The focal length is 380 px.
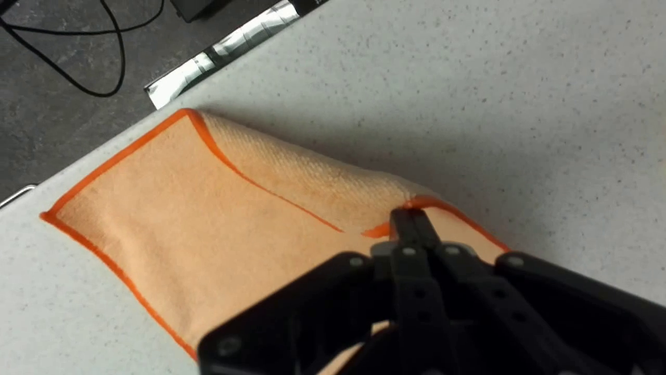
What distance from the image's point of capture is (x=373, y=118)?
0.251 meters

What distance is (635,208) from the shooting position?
26.5 centimetres

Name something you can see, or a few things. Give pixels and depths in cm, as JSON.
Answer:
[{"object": "towel", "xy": [223, 228], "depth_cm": 28.2}]

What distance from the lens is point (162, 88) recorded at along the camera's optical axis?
302 mm

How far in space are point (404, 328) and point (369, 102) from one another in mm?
184

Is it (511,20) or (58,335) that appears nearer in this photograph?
(511,20)

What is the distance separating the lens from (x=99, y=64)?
1.114 metres

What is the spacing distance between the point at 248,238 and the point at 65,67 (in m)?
1.181

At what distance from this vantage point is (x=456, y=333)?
0.092 m

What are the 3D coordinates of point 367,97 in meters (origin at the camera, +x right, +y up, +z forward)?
(0.021, 0.059, 0.246)

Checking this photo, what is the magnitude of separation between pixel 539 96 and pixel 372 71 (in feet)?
0.351

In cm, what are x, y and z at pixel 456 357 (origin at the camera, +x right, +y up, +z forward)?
(2.4, -3.3, 7.5)

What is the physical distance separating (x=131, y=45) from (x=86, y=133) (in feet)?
1.069

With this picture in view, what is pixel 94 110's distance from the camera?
1.163 m

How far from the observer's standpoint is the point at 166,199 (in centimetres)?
27.6

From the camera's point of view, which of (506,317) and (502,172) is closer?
(506,317)

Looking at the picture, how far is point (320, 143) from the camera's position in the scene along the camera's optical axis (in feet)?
0.845

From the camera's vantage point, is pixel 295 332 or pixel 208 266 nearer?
pixel 295 332
